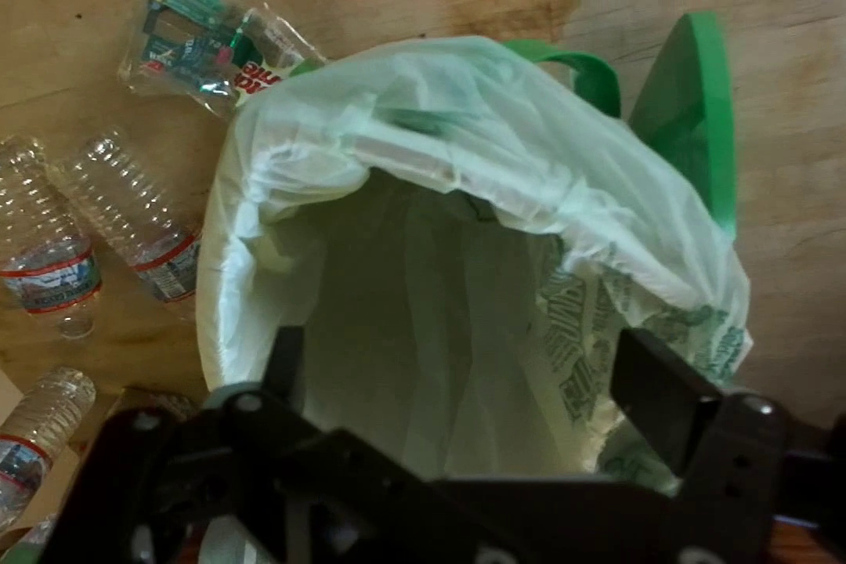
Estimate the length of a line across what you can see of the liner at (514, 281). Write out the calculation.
True span ≈ 19.1 cm
Endpoints: (219, 162), (736, 370)
Span in pixels = √((736 - 219)² + (370 - 162)²) = 557 px
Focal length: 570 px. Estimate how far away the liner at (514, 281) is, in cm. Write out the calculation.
Distance = focal length × true span / span in pixels = 570 × 19.1 / 557 = 19.5 cm
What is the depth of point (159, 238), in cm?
44.5
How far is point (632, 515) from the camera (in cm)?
8.8
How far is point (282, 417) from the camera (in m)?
0.111
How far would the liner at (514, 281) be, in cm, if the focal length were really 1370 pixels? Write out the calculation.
Distance = focal length × true span / span in pixels = 1370 × 19.1 / 557 = 47.0 cm
